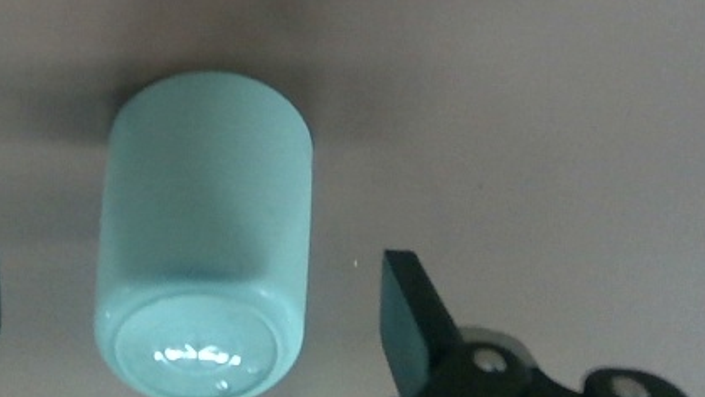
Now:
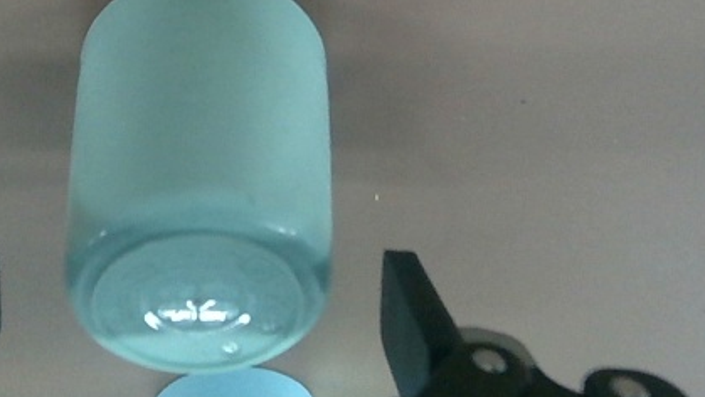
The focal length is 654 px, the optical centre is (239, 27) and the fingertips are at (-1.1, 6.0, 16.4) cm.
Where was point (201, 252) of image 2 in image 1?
[201, 308]
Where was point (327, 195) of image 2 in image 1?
[303, 267]
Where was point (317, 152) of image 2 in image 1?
[297, 232]
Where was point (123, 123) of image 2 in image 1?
[144, 203]
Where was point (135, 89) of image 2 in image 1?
[153, 175]
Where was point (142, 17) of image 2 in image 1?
[160, 112]
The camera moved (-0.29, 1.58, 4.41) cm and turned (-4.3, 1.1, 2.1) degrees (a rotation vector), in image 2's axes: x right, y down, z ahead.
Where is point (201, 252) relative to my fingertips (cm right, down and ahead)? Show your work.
Match in image 1: (201, 308)
Lens distortion: small
Corrected for the turn = (201, 308) rotated by (4.3, -1.1, -2.1) degrees = (199, 253)
Parallax in x = 199 - 201 = -2 px, too small to triangulate
Estimated depth ≈ 12.5 cm
Right of the camera = (x - centre x) · depth / focal length = (201 - 239) · 12.5 / 654 = -0.7 cm
Down from the camera = (y - centre y) · depth / focal length = (252 - 27) · 12.5 / 654 = 4.3 cm
From the fingertips = (right, down, depth) - fingertips = (-0.7, 4.3, 12.5) - (-1.1, 6.0, 16.4) = (0.4, -1.7, -3.9) cm
Is that point where the fingertips would close? no
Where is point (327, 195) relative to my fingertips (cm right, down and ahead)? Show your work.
Match in image 1: (303, 267)
Lens distortion: small
Corrected for the turn = (303, 267) rotated by (4.3, -1.1, -2.1) degrees = (297, 210)
Parallax in x = 297 - 327 = -30 px
Pixels from centre = 297 - 239 = 58 px
Depth = (focal length · move right - pixels from centre · move ahead) / parallax = (654 · (-0.29) - 58 · 4.41) / (-30) = (-189.66 - 255.78) / (-30) = -445.44 / (-30) = 14.8 cm
Right of the camera = (x - centre x) · depth / focal length = (327 - 239) · 14.8 / 654 = 2.0 cm
Down from the camera = (y - centre y) · depth / focal length = (195 - 27) · 14.8 / 654 = 3.8 cm
From the fingertips = (right, down, depth) - fingertips = (2.0, 3.8, 14.8) - (-1.1, 6.0, 16.4) = (3.1, -2.2, -1.6) cm
Is that point where the fingertips would close? no
